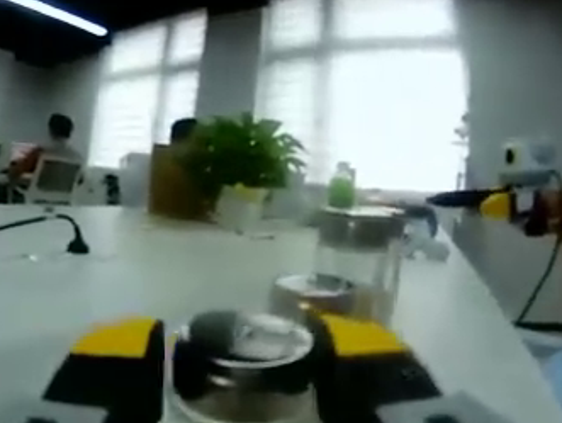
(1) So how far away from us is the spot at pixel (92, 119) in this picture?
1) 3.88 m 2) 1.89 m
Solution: 1
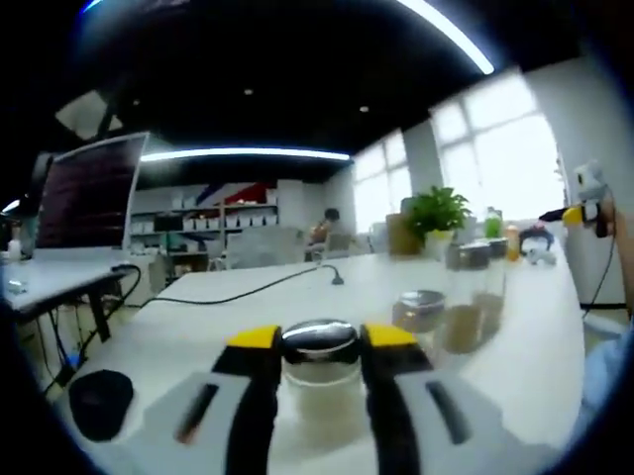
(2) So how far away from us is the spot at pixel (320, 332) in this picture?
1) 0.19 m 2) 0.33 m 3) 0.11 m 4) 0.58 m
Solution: 3
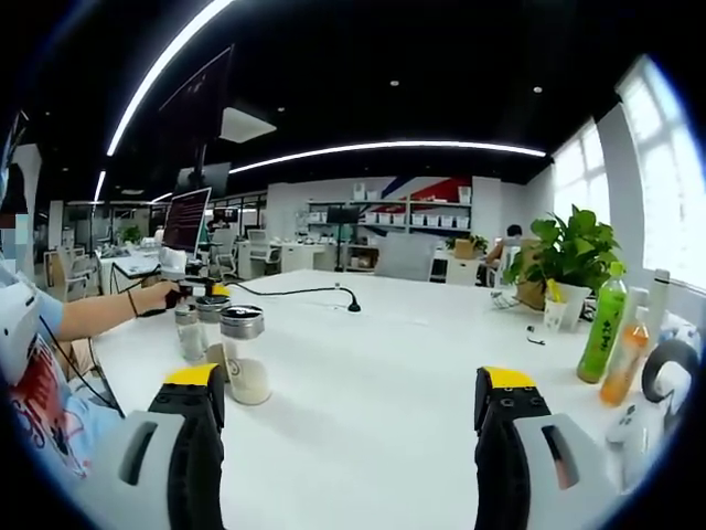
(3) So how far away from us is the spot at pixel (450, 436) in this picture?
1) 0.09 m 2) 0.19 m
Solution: 2
